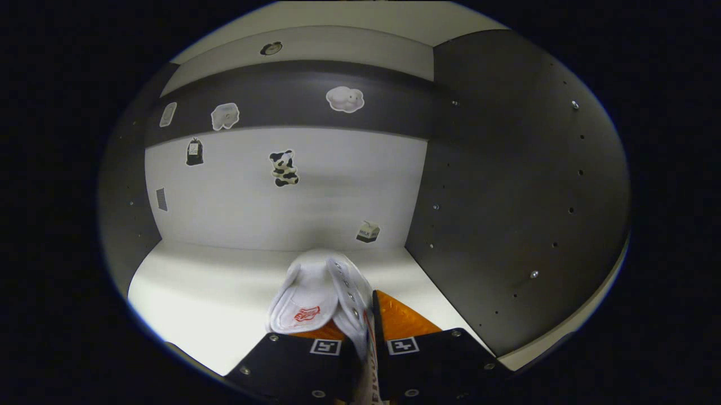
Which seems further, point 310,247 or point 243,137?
point 310,247

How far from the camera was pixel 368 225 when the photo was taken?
11.24 inches

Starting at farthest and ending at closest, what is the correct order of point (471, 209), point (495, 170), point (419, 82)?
1. point (419, 82)
2. point (471, 209)
3. point (495, 170)

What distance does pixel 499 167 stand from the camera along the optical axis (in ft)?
0.426

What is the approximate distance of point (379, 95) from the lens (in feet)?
0.652

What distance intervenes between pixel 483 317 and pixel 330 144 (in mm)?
300

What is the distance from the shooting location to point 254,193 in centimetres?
21.8

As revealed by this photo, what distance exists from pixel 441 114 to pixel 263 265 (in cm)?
36.5

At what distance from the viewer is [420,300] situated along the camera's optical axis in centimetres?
19.8

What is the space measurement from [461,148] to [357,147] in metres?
0.134

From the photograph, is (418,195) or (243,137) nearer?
(243,137)

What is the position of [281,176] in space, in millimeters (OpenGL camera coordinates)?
(-105, 45, -219)

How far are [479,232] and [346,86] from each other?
25.5 cm

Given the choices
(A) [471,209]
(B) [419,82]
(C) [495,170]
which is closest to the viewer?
(C) [495,170]

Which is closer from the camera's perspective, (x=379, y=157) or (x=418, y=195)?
(x=379, y=157)

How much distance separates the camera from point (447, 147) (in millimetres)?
206

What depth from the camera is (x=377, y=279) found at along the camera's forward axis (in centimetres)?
23.7

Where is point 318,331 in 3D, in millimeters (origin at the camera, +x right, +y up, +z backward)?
(-24, -79, -75)

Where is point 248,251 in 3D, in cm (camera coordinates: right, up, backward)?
(-19.0, -8.6, -25.1)

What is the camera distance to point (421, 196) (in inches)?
10.75

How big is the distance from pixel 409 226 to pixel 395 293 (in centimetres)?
13.9

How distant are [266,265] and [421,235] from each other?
0.248m

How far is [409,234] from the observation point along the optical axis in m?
0.309
